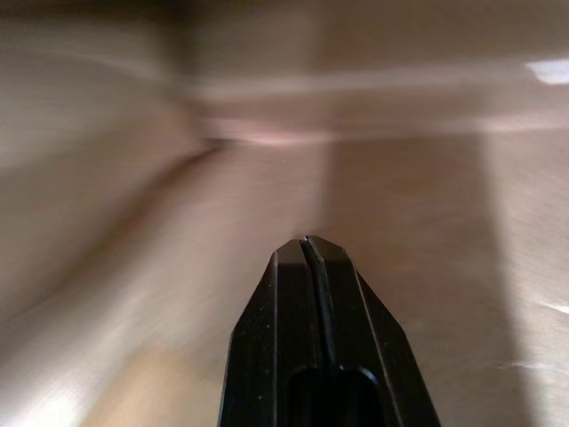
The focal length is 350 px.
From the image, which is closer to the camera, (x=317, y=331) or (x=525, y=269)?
(x=317, y=331)

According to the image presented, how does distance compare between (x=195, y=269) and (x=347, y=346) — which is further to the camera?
(x=195, y=269)

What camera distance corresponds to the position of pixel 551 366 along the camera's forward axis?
0.076m

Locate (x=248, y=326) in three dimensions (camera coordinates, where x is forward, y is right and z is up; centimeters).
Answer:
(6.7, -0.6, -2.2)

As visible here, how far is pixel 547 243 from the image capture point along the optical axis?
8.9 centimetres

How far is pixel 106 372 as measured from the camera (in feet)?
0.305

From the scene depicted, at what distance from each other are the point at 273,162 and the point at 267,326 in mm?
70

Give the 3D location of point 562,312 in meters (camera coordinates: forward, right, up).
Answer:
(0.080, 0.066, -0.023)

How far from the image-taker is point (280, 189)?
114 mm

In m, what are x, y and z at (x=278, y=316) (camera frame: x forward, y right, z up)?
(0.064, 0.000, -0.019)

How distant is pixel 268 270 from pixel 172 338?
3.9 cm

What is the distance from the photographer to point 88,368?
0.308ft

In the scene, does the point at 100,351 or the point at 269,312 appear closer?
the point at 269,312

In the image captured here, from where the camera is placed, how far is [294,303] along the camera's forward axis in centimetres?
6.6

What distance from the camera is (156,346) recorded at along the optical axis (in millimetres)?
94

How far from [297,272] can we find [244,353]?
19 millimetres

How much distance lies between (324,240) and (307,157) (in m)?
0.047

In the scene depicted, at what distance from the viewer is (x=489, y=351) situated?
0.258 ft

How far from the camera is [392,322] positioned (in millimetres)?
64

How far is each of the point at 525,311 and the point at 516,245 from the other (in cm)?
1.8
